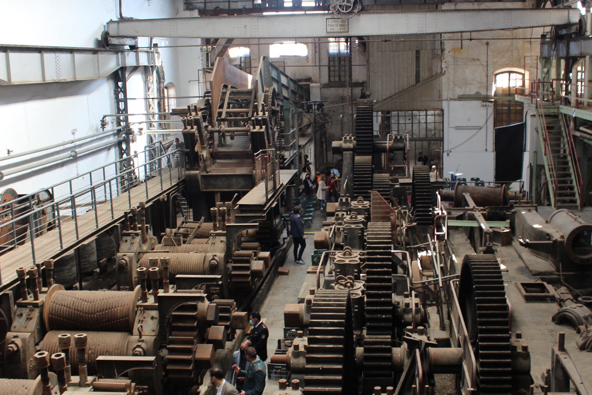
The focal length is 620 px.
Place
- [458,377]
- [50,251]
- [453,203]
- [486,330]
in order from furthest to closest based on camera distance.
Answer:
1. [453,203]
2. [50,251]
3. [458,377]
4. [486,330]

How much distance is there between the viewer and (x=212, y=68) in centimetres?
1722

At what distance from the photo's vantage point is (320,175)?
20.8 m

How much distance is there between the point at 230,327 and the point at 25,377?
9.22ft

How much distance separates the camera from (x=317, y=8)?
26571 millimetres

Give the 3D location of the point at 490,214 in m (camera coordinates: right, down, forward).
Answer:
(4.08, 0.35, 12.88)

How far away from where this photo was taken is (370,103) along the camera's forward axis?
15410mm

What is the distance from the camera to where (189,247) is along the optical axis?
35.5 feet

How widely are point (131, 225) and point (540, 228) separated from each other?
806 centimetres

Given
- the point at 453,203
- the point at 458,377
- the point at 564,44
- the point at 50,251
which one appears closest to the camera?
the point at 458,377

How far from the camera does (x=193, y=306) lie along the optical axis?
7879 millimetres

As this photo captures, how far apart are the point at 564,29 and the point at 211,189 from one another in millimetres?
12631

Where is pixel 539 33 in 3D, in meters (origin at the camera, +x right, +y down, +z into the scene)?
(9.73, -6.57, 24.41)

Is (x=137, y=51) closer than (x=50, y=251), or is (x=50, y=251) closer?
(x=50, y=251)

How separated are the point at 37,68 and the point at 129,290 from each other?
7.89m

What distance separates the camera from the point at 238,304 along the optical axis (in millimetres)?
11570

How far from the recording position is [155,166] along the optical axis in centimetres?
2258

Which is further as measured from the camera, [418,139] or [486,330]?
[418,139]

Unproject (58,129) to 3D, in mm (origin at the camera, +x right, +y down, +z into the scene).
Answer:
(-6452, -1855, 17154)

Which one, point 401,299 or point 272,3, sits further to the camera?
point 272,3

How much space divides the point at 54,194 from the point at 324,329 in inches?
494

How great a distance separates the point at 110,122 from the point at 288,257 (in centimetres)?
850

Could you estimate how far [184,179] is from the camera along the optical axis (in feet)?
51.0
